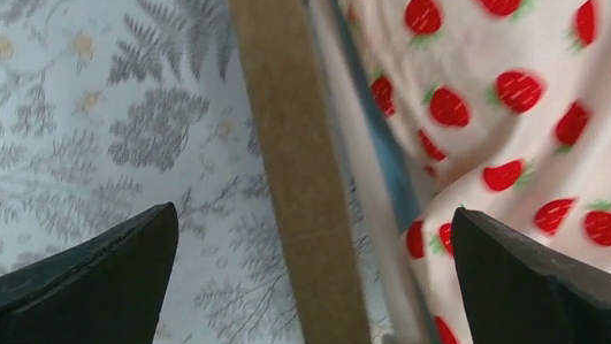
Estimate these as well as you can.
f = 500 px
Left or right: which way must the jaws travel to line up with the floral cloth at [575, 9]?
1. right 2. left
1. right
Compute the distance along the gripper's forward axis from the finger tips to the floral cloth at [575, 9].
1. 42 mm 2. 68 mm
2. 68 mm
